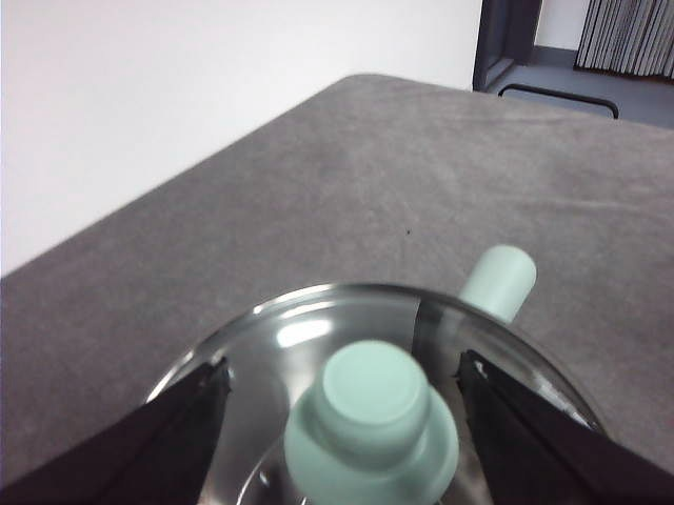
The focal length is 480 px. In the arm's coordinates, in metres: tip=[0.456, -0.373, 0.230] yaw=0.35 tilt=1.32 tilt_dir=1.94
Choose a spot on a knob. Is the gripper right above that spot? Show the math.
Knob: at (371, 416)
Where the gripper would land: (350, 377)
Offset right in the picture ≈ 0.005 m
Offset up in the picture ≈ -0.009 m
Picture right, in the arm's axes = (cos(yaw), sin(yaw)) = (cos(0.35), sin(0.35)) = (0.939, 0.343)
Picture up, in the arm's axes = (-sin(yaw), cos(yaw)) = (-0.343, 0.939)
Move = offset right * picture right + offset up * picture up = 0.005 * (0.939, 0.343) + (-0.009) * (-0.343, 0.939) = (0.008, -0.007) m
Goal = tip + move = (0.456, -0.373) + (0.008, -0.007) = (0.464, -0.380) m
Distance to move = sqrt(0.008^2 + (-0.007)^2) = 0.011 m
Lined up (within 0.02 m)? 0.011 < 0.02, so yes
